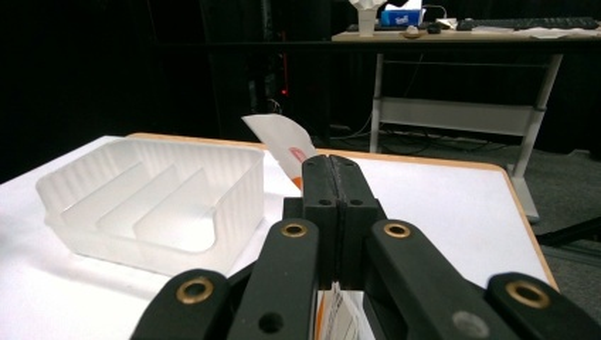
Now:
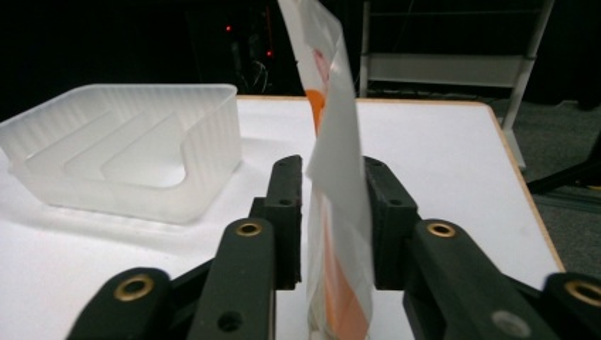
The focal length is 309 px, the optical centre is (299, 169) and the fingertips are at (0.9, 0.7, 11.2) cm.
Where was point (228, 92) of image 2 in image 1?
[257, 155]
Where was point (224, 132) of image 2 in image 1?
[251, 194]
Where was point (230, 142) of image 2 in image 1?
[255, 203]
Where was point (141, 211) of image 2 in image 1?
[167, 269]
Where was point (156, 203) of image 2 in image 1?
[184, 264]
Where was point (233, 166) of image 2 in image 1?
[255, 224]
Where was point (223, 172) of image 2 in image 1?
[247, 232]
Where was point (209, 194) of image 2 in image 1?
[233, 255]
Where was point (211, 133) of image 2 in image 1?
[240, 200]
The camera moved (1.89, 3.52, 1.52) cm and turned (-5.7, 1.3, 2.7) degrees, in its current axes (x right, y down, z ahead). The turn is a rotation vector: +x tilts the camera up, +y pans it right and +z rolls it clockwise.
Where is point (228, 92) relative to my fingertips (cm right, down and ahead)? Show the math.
Same point in image 1: (257, 155)
Lens distortion: small
Without the rotation = (257, 155) rotated by (5.7, -1.3, -2.7) degrees = (248, 126)
Shift in y = 126 - 92 = 34 px
Pixels from centre = 126 - 169 = -43 px
Depth = (focal length · move down - pixels from centre · move ahead) / shift = (309 · 3.52 - (-43) · 1.52) / 34 = (1087.68 - (-65.36)) / 34 = 1153.04 / 34 = 33.9 cm
Right of the camera = (x - centre x) · depth / focal length = (228 - 299) · 33.9 / 309 = -7.8 cm
Down from the camera = (y - centre y) · depth / focal length = (92 - 169) · 33.9 / 309 = -8.4 cm
From the fingertips = (right, down, depth) - fingertips = (-7.8, -8.4, 33.9) - (0.9, 0.7, 11.2) = (-8.7, -9.1, 22.7) cm
Between the fingers? no
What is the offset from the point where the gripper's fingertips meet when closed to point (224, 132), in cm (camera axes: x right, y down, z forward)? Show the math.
Same point in image 1: (251, 194)
Lens distortion: small
Without the rotation = (251, 194) rotated by (5.7, -1.3, -2.7) degrees = (244, 166)
Shift in y = 166 - 132 = 34 px
Pixels from centre = 166 - 169 = -3 px
Depth = (focal length · move down - pixels from centre · move ahead) / shift = (309 · 3.52 - (-3) · 1.52) / 34 = (1087.68 - (-4.56)) / 34 = 1092.24 / 34 = 32.1 cm
Right of the camera = (x - centre x) · depth / focal length = (224 - 299) · 32.1 / 309 = -7.8 cm
Down from the camera = (y - centre y) · depth / focal length = (132 - 169) · 32.1 / 309 = -3.8 cm
From the fingertips = (right, down, depth) - fingertips = (-7.8, -3.8, 32.1) - (0.9, 0.7, 11.2) = (-8.7, -4.5, 20.9) cm
Between the fingers? no
